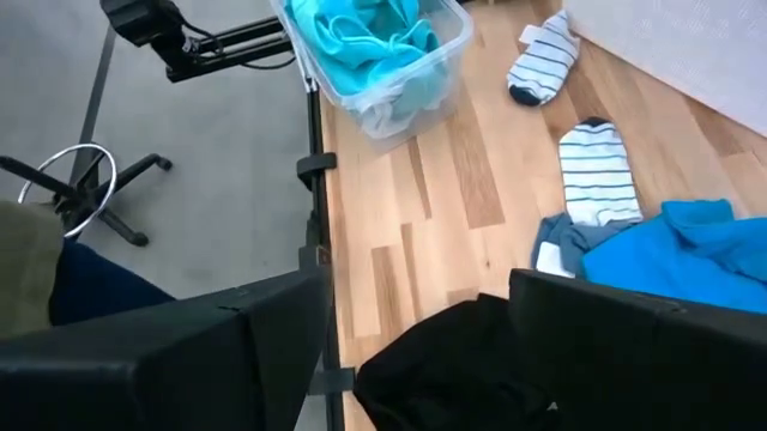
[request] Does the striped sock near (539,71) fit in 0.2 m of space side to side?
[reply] yes
